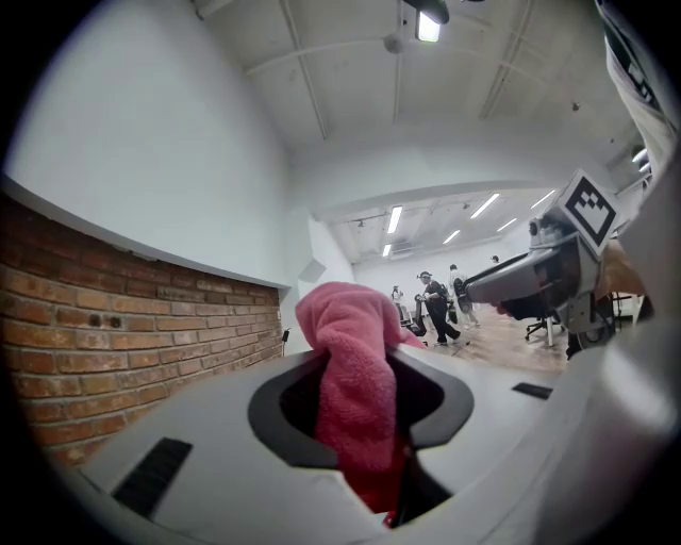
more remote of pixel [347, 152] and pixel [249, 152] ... Pixel [347, 152]
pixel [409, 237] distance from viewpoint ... 15.2 feet
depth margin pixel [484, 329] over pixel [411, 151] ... 4.2 feet
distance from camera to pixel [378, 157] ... 4.9 feet
